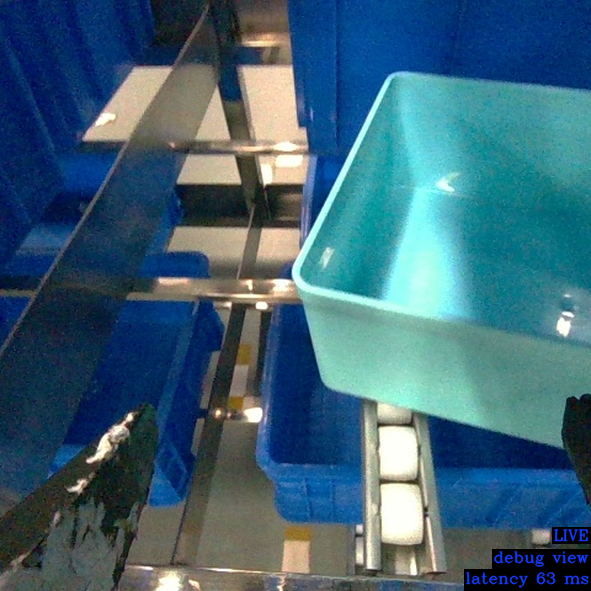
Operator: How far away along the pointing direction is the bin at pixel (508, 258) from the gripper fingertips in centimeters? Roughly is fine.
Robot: ~27 cm
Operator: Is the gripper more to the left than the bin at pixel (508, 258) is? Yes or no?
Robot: yes
